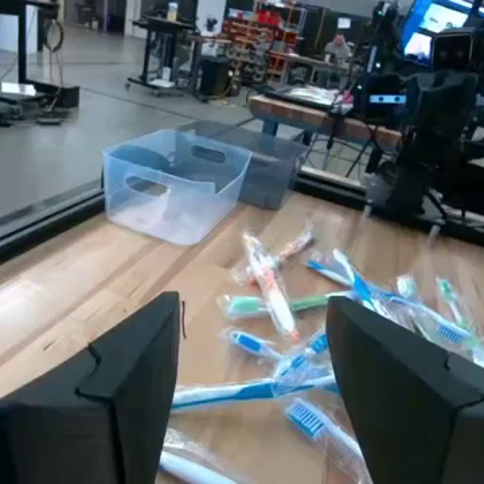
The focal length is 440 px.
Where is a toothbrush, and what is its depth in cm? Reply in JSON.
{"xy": [308, 417], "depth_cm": 29.4}
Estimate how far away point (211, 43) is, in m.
4.858
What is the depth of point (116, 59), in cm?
545.9
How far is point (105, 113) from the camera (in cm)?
460.5
